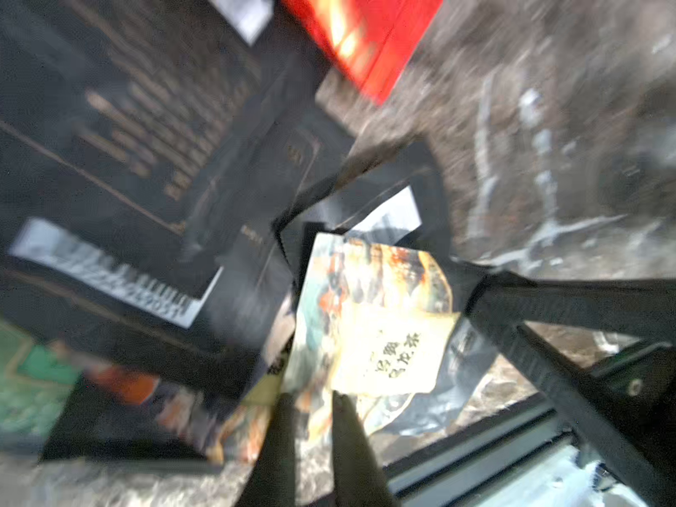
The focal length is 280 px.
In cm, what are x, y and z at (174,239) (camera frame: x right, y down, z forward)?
(-3.8, -0.3, 6.3)

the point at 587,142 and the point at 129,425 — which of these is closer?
the point at 129,425

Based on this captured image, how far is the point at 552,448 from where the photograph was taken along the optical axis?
251mm

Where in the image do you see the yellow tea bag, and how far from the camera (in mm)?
[380, 334], 98 mm

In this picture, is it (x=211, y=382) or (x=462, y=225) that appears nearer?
(x=211, y=382)

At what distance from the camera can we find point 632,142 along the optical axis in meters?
0.213

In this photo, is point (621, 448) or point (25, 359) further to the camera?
point (621, 448)

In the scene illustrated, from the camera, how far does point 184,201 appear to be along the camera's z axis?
6.4 centimetres

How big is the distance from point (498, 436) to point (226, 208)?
0.767 feet

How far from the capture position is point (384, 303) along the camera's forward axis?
0.096 metres

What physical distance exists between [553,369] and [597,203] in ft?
0.555

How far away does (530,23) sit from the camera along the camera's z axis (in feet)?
0.450

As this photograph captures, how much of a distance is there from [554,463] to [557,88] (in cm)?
27.4

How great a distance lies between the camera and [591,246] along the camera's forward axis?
21.6 cm

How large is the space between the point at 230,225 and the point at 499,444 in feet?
0.776

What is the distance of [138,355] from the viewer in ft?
0.206

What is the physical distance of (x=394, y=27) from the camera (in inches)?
3.59

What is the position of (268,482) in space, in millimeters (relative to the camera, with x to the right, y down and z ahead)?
(-15, 47, 63)
